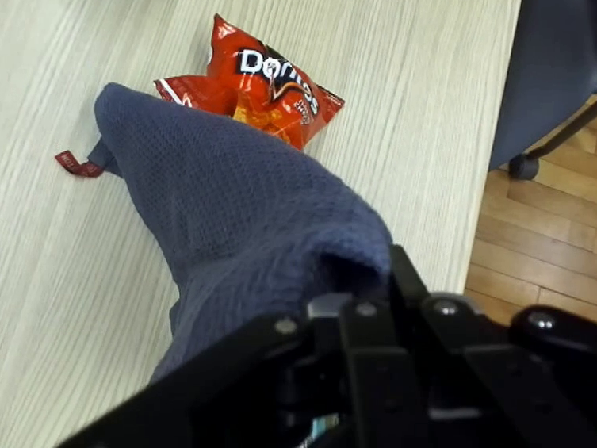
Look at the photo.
How far does the camera sit from point 429,177 (cm)?
53.2 centimetres, roughly.
Point 250,103 to point 245,94, how far (cm)?
The distance is about 0.8 centimetres.
How do point 378,346 and point 534,212 compare, which is closer to the camera?
Point 378,346 is in front.
Point 245,94 closer than 80 centimetres to the lens? (Y/N)
Y
Find the distance between point 509,197 and the camera. I need it in cm.
Roughly 134.7 centimetres from the viewpoint.
how far point 509,197 from point 429,177
I need it in cm.
89.2 centimetres
